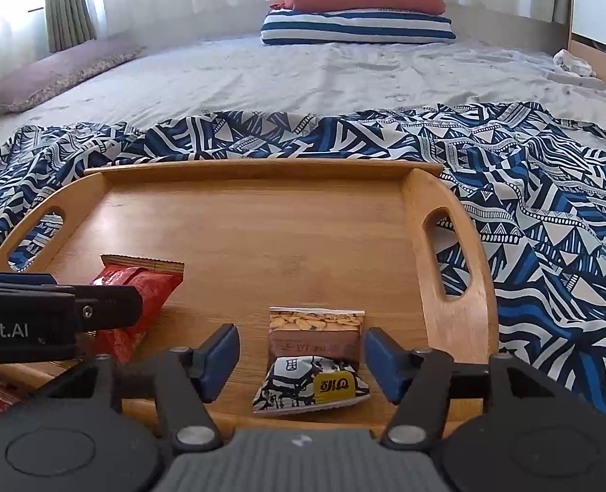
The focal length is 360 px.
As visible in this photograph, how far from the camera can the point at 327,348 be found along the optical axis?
172 mm

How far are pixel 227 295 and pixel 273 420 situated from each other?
0.327ft

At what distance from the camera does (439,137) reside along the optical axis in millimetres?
411

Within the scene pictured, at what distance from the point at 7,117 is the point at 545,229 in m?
1.479

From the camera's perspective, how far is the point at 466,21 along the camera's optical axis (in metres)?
1.174

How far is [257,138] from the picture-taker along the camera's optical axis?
16.14 inches

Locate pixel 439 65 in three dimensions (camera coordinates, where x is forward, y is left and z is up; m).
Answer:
(0.743, -0.325, 0.432)

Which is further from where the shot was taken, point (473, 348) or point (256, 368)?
point (256, 368)

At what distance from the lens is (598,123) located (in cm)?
45.6

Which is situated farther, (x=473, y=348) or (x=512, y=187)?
(x=512, y=187)

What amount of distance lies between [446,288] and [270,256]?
12.1cm

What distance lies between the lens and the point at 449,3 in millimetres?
1144

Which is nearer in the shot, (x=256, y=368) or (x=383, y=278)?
(x=256, y=368)

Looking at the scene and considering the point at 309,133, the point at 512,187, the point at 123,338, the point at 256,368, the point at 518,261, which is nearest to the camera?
the point at 123,338

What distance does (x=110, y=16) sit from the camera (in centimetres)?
128.6

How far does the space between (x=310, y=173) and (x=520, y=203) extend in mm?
195

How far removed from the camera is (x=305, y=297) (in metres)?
0.220

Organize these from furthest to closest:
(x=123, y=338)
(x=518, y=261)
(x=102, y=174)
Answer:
(x=102, y=174), (x=518, y=261), (x=123, y=338)

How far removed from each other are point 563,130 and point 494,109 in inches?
4.67

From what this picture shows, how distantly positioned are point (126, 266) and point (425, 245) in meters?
0.196

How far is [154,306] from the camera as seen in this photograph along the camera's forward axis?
0.633ft

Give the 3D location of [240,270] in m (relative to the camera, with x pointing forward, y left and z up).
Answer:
(0.241, 0.042, -0.016)

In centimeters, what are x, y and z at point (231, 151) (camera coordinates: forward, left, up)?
(38.6, 7.8, 10.5)
